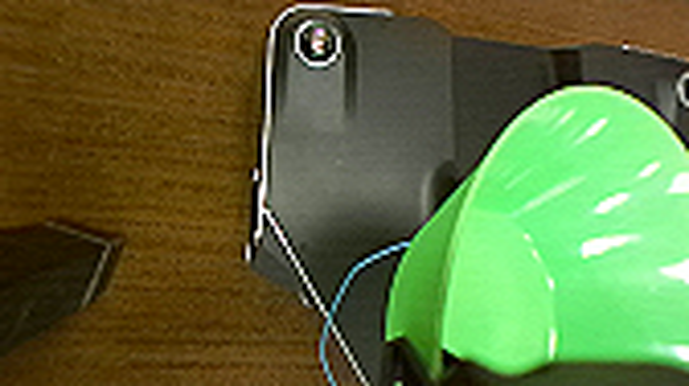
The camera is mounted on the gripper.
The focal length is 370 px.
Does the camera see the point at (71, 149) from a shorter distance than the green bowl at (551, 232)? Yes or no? no
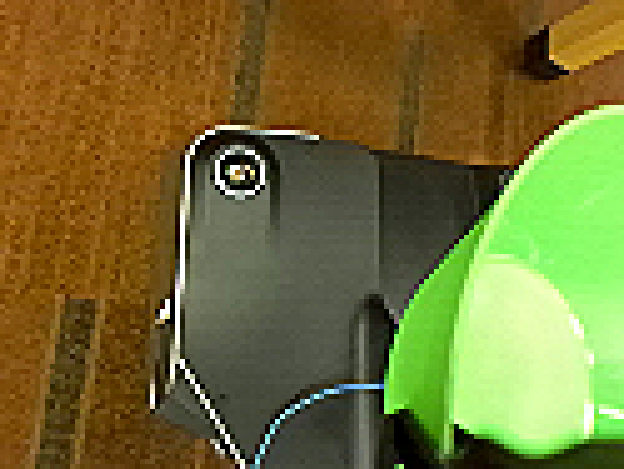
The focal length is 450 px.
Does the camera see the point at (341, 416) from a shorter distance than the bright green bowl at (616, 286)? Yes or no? no
